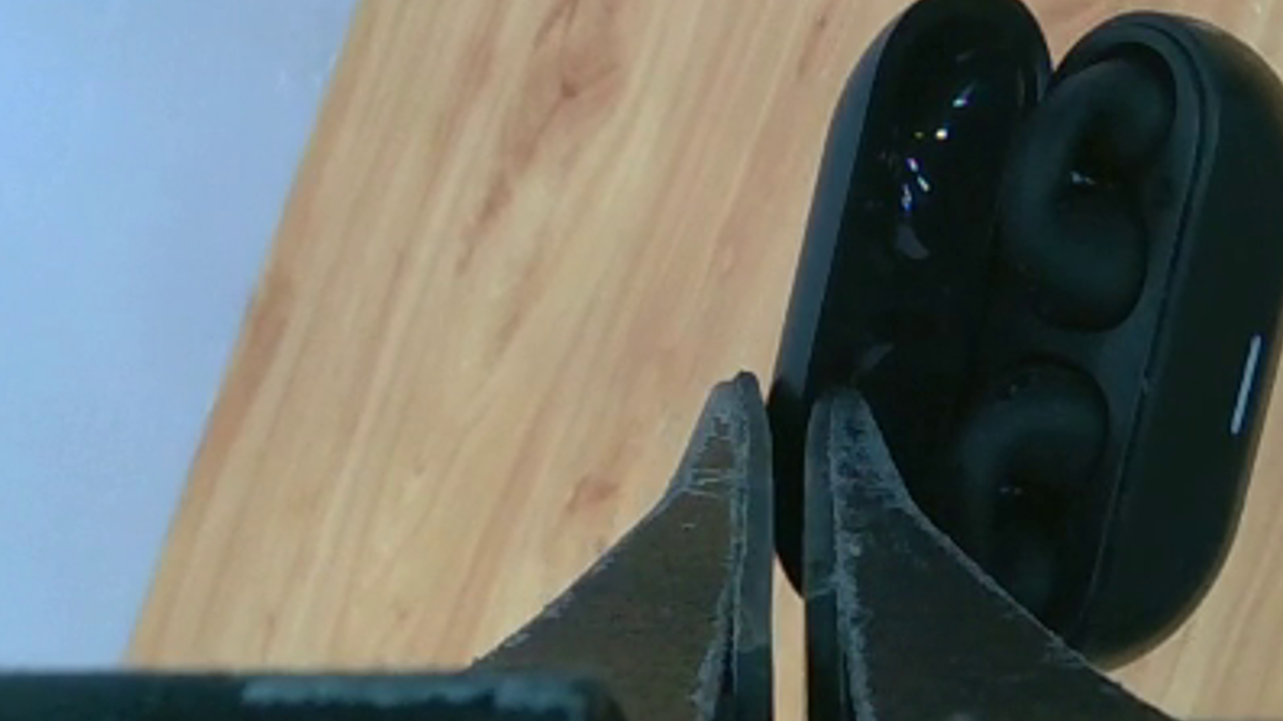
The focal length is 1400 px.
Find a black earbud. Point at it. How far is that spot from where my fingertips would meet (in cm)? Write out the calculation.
Where the fingertips would meet: at (794, 414), depth ≈ 14.9 cm
Black earbud: at (1100, 124), depth ≈ 13.5 cm
Forward = object depth − fingertip depth = 13.5 − 14.9 = -1.4 cm
Right of the fingertips ≈ 3.0 cm
Down from the fingertips ≈ -3.0 cm
Total distance = √(forward² + right² + down²) = √((-1.4)² + 3.0² + (-3.0)²) = 4.5 cm
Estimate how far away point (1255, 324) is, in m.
0.134
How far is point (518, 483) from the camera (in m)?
0.541
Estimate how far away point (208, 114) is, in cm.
61.5
